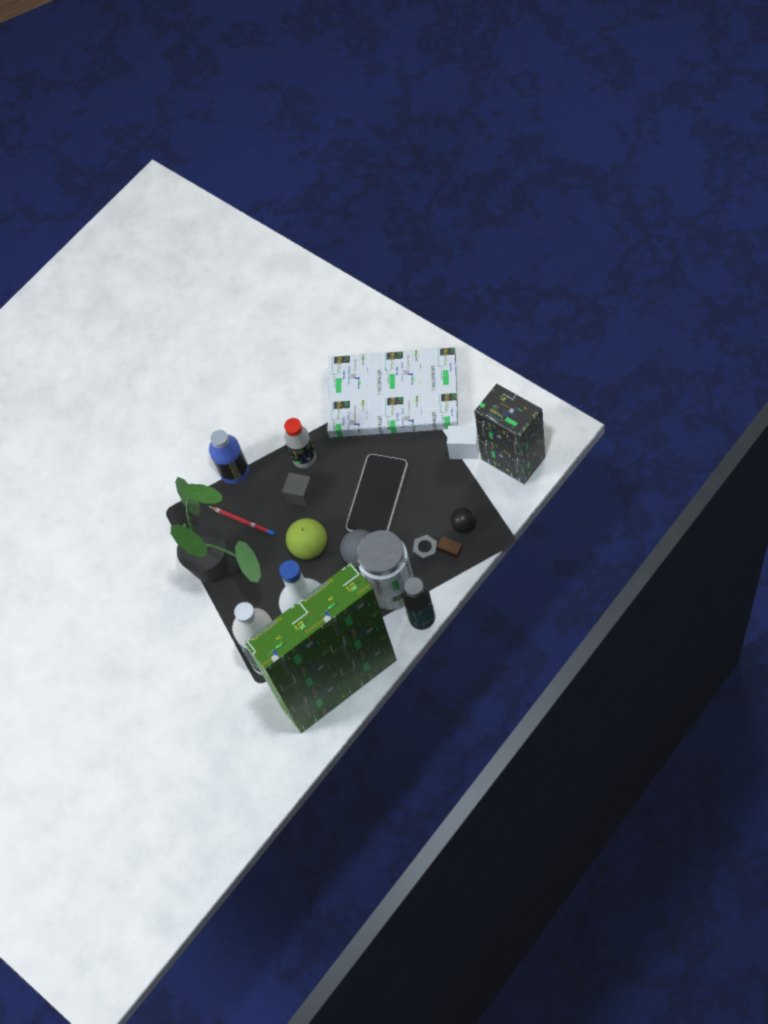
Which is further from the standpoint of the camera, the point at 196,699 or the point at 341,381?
the point at 341,381

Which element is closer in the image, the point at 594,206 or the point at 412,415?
the point at 412,415

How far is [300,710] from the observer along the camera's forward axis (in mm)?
2255

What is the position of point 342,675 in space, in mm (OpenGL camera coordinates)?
(-66, -259, -2262)

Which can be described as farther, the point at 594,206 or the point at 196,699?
the point at 594,206

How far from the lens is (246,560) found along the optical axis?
2319 millimetres

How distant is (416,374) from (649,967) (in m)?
1.212

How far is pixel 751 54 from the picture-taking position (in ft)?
12.216

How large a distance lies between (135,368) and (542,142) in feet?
4.857

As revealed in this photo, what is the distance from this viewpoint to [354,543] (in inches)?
94.44

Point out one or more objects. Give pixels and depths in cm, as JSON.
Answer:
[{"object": "bottle", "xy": [228, 457], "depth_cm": 248.3}, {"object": "box", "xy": [510, 433], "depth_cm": 234.9}]

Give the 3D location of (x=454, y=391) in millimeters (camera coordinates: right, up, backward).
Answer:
(127, 216, -2560)

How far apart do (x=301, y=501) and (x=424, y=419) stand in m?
0.264

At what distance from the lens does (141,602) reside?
8.114 feet

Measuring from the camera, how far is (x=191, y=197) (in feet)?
9.444

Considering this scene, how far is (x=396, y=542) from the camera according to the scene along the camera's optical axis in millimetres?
2295

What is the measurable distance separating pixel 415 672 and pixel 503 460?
0.754m

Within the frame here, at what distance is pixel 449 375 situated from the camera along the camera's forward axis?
257.7 cm
